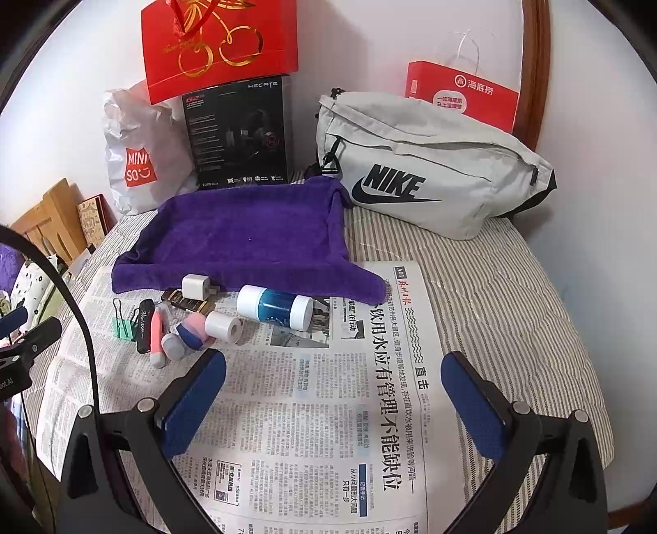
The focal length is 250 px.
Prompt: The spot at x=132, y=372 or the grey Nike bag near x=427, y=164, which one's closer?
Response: spot at x=132, y=372

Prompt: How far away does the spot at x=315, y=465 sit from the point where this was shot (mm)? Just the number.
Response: 164

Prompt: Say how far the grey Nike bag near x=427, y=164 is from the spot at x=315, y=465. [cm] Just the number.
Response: 38.7

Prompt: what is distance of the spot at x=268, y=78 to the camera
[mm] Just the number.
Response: 335

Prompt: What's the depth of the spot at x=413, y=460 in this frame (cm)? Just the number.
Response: 16.5

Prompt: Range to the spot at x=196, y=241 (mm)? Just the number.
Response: 361

